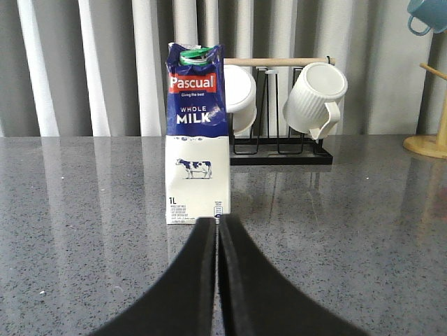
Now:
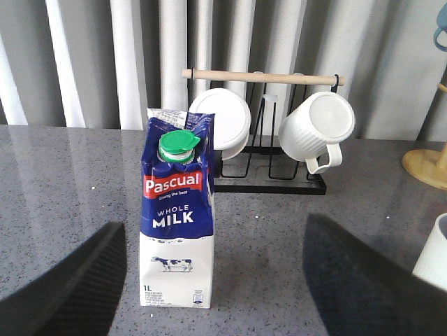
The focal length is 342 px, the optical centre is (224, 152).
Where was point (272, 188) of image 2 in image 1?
[281, 160]
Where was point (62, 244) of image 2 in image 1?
[93, 195]
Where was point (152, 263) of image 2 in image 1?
[177, 167]
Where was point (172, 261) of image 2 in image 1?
[194, 164]
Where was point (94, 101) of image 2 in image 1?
[119, 111]
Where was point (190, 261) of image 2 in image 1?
[209, 164]
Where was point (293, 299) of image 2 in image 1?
[307, 219]
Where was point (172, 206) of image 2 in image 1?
[192, 105]
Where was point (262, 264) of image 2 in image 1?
[276, 201]
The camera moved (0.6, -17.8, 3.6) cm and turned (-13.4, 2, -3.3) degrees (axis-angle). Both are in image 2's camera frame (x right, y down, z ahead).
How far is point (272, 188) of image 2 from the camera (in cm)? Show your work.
In image 1: (281, 160)
Lens distortion: small
Corrected for the turn = (281, 160) rotated by (13.4, -2, 3.3) degrees = (272, 82)
Disparity in y = 82 − 188 = -106 px
Pixels from centre = 82 − 152 = -70 px
Depth = (focal length × move down − pixels from centre × move ahead) / disparity = (342 × (-17.8) − (-70) × 3.6) / (-106) = (-6087.6 − (-252)) / (-106) = -5835.6 / (-106) = 55.1 cm
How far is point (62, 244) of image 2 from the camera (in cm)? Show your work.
In image 1: (93, 195)
Lens distortion: small
Corrected for the turn = (93, 195) rotated by (13.4, -2, 3.3) degrees = (79, 107)
Disparity in y = 107 − 244 = -137 px
Pixels from centre = 107 − 152 = -45 px
Depth = (focal length × move down − pixels from centre × move ahead) / disparity = (342 × (-17.8) − (-45) × 3.6) / (-137) = (-6087.6 − (-162)) / (-137) = -5925.6 / (-137) = 43.3 cm
